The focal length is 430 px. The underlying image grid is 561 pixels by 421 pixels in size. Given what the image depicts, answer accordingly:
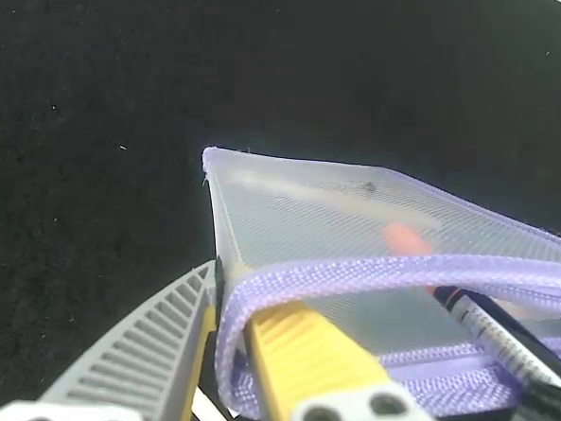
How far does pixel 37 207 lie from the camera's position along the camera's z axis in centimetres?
25.8

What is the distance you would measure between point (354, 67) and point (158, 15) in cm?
14.4

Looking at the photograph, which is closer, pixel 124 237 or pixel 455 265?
pixel 455 265

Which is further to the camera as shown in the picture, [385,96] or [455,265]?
[385,96]

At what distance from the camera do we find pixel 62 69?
266mm

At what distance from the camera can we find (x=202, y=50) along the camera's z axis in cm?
29.2

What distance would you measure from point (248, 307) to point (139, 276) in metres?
0.188

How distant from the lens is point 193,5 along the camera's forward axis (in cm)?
29.1

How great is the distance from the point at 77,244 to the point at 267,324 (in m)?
0.202

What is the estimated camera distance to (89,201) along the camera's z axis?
10.50 inches

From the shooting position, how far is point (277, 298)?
0.349ft

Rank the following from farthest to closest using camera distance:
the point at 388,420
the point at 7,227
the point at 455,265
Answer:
the point at 7,227 > the point at 455,265 > the point at 388,420

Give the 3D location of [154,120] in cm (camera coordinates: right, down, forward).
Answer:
(-8.3, -5.9, 28.0)

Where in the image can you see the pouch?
[337, 210]

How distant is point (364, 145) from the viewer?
32.5 centimetres

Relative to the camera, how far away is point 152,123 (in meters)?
0.280

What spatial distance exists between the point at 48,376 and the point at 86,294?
52 mm

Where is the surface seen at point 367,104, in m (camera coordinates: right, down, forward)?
(0.066, -0.080, 0.327)
